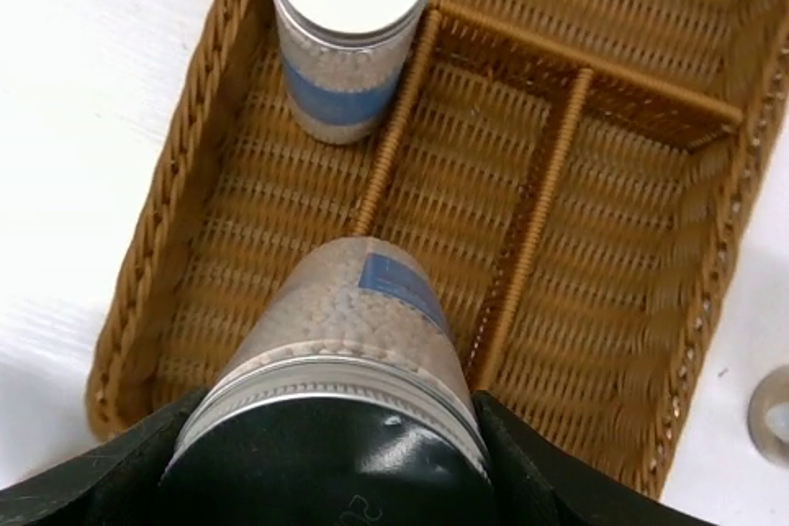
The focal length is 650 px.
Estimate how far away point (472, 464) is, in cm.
10.1
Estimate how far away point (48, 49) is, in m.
0.370
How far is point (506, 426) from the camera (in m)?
0.116
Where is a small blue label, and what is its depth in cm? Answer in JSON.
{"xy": [385, 274], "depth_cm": 17.9}
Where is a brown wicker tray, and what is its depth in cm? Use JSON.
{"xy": [563, 115], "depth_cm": 33.4}
